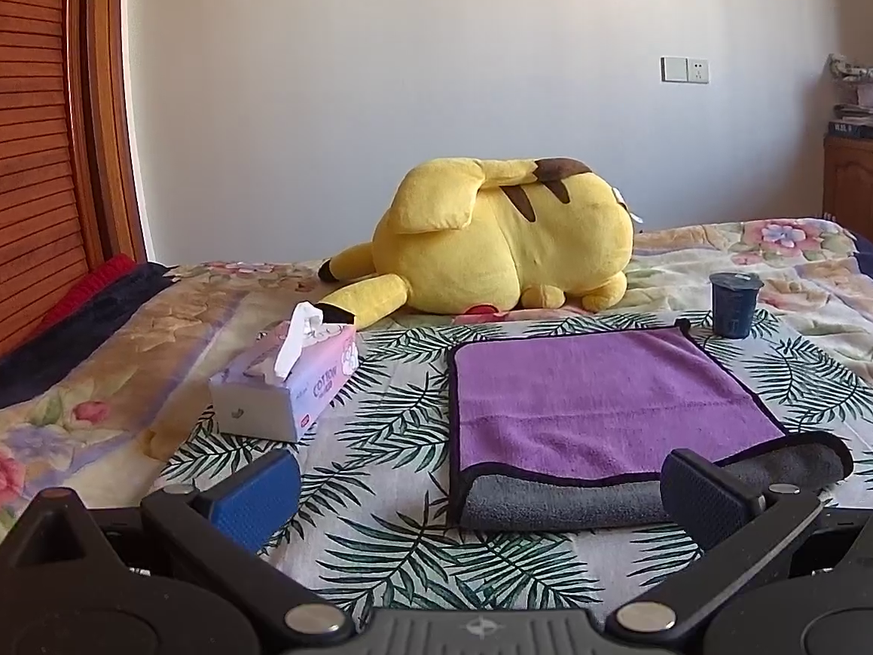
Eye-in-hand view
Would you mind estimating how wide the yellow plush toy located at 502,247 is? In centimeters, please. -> I'd say 20.5 cm.
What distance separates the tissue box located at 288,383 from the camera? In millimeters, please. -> Estimated at 422 mm.
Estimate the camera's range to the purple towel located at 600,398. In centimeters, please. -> Depth: 47.7 cm.
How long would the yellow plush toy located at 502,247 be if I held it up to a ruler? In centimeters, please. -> 42.6 cm, roughly.
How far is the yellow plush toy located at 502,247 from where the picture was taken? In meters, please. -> Somewhere near 0.740 m.
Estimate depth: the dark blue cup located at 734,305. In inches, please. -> About 22.9 in.
